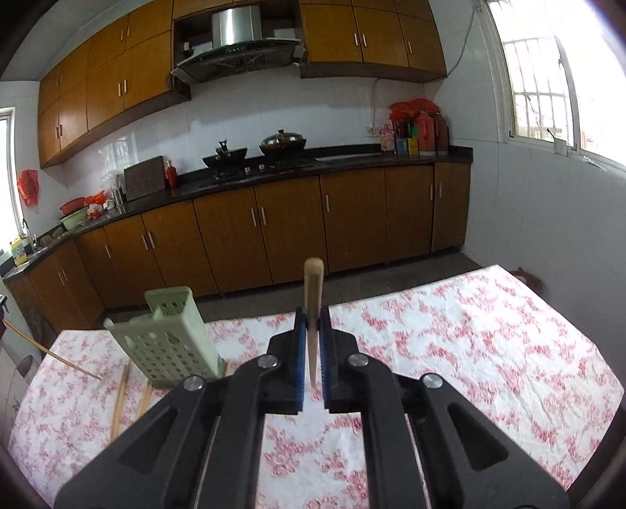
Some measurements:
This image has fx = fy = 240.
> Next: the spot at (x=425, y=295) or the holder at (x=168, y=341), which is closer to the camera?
holder at (x=168, y=341)
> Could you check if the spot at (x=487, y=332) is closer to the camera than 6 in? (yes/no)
no
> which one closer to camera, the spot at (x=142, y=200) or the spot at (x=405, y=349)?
spot at (x=405, y=349)
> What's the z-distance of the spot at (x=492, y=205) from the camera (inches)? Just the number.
51.4
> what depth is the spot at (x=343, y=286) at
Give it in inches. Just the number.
62.1
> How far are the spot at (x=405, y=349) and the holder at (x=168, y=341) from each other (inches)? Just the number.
13.1
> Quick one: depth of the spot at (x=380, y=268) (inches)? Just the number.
67.2
